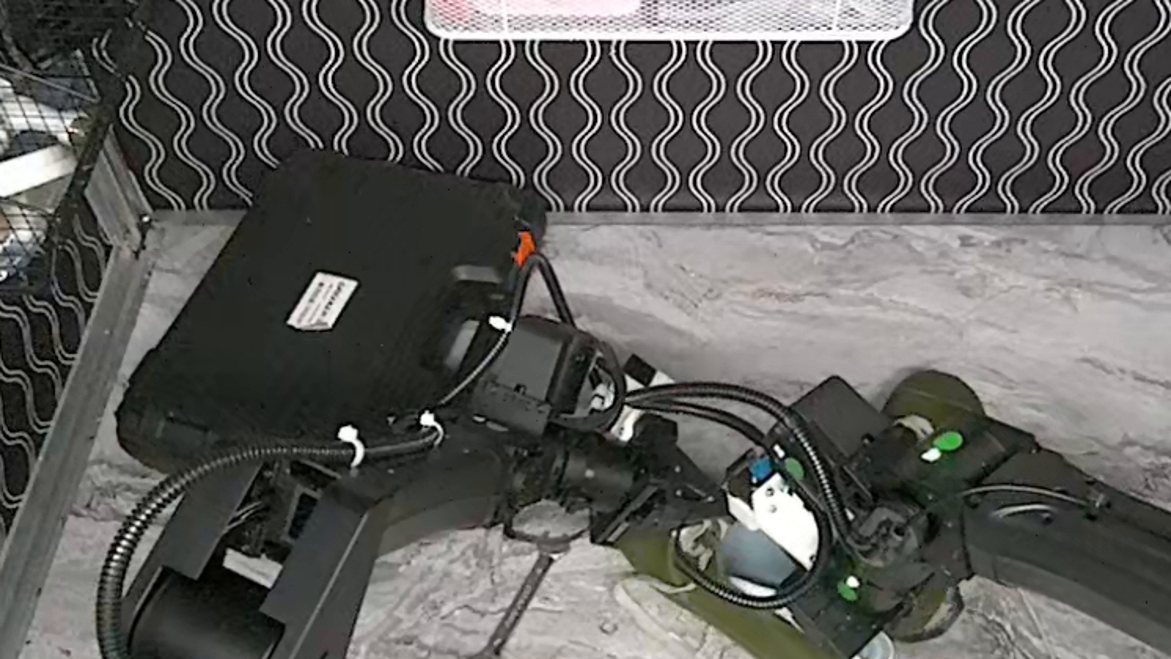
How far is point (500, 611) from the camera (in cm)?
95.3
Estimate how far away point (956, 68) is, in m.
1.133
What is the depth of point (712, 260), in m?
1.207
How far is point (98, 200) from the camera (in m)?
1.220
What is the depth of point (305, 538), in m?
0.545
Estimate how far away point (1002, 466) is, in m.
0.617
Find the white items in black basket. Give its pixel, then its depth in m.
(10, 147), 0.868 m
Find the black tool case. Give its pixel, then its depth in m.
(319, 324), 1.048 m
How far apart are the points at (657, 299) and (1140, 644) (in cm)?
68.6
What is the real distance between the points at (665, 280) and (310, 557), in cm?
69.1
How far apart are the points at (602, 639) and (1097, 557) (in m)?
0.482
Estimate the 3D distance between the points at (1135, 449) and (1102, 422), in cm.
3.8
